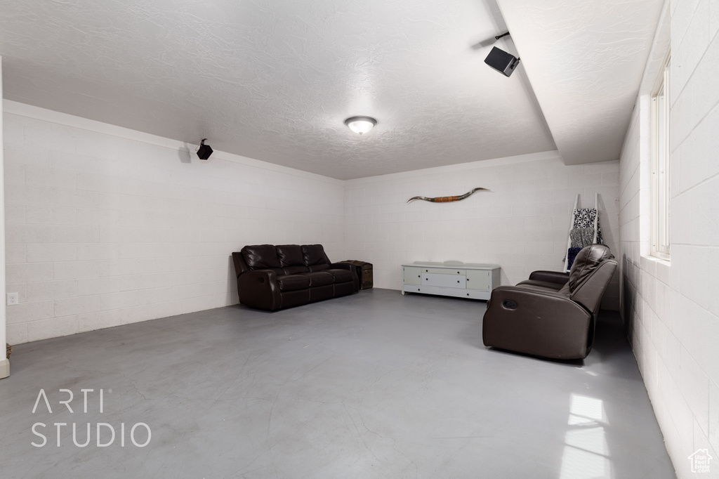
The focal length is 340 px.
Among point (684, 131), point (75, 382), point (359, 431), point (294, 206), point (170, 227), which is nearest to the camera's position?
point (684, 131)

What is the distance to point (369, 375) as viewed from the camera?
261 centimetres

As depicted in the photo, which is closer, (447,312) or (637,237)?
(637,237)

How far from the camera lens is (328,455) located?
5.41ft

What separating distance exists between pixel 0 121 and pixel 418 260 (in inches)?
232

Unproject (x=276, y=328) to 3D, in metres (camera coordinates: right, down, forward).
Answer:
(-0.97, 1.04, 4.02)

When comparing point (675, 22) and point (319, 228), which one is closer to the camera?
point (675, 22)

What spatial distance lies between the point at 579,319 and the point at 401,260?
14.3 feet

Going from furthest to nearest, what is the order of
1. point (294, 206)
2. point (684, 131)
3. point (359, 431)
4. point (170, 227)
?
point (294, 206)
point (170, 227)
point (359, 431)
point (684, 131)

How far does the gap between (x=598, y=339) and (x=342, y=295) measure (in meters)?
3.82

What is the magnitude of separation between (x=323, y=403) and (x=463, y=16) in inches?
100

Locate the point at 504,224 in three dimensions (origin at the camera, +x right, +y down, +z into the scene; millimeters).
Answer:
(2485, -259, 5895)

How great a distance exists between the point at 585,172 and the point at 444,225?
235cm

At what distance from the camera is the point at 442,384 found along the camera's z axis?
244 cm

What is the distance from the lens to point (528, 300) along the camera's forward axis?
2.94 meters

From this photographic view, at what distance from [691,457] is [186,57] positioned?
3.62 m

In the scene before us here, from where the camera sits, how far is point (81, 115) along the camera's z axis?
12.7 feet

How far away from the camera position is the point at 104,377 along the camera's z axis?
260cm

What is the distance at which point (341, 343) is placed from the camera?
3428 millimetres

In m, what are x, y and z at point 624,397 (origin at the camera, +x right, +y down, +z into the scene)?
(1.72, 1.03, 2.23)

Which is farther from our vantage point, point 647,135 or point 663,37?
point 647,135

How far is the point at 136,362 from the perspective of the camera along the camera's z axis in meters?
2.91

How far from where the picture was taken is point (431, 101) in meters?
3.41
